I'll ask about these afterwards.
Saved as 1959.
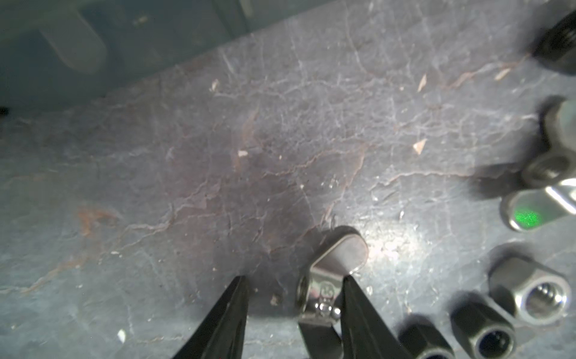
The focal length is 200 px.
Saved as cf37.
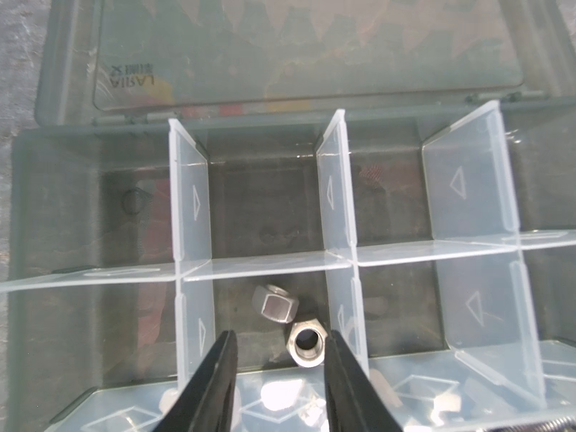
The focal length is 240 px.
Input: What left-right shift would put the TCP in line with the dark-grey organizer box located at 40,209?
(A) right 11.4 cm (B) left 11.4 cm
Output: (B)
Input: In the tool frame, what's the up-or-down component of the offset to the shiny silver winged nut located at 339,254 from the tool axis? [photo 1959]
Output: Up 1.5 cm.
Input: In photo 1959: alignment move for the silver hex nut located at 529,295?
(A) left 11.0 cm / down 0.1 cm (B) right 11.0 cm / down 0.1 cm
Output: (B)
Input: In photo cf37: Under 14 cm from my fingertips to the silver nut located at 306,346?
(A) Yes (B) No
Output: (A)
